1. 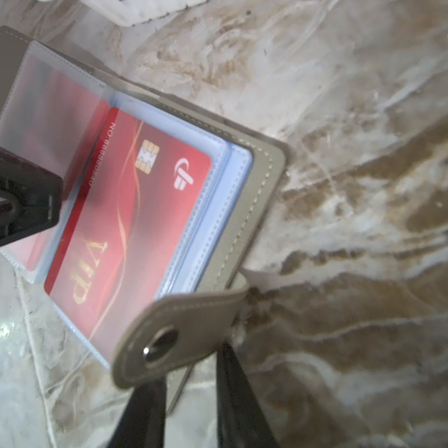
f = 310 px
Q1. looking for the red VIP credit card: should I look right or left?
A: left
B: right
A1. A

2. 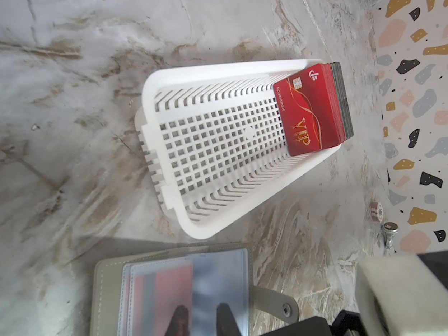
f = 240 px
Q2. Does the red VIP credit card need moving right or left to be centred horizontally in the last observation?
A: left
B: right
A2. A

